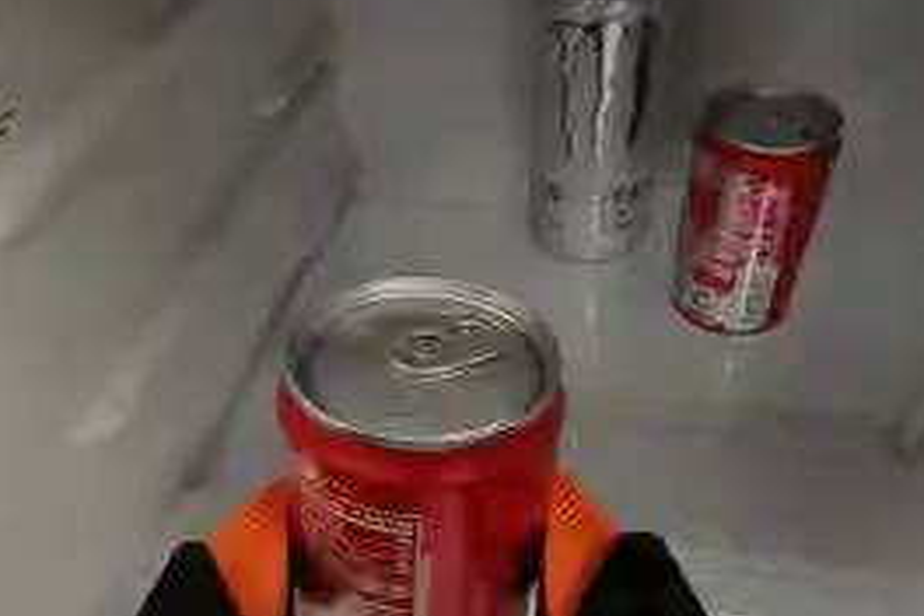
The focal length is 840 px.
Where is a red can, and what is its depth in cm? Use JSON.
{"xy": [771, 145], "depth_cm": 33.4}
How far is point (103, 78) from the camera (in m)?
0.270
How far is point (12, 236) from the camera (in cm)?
23.8
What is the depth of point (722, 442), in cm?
53.9
